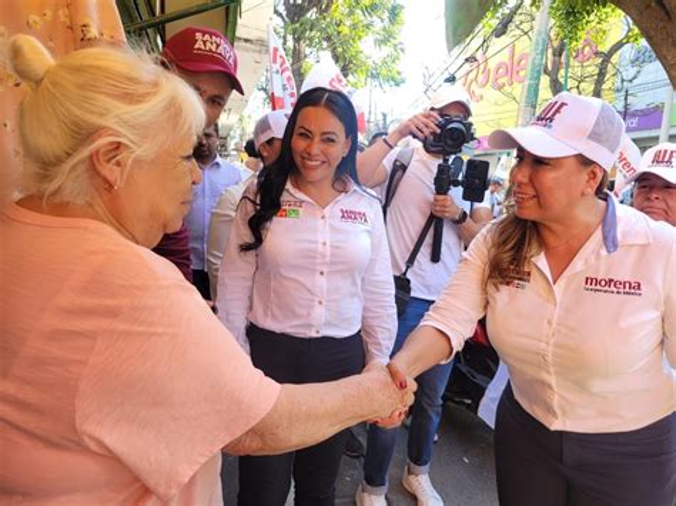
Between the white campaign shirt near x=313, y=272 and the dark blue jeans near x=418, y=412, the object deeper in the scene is the dark blue jeans.
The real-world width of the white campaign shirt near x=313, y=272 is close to 0.47 m.
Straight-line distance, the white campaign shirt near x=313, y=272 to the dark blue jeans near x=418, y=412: 0.77 m.
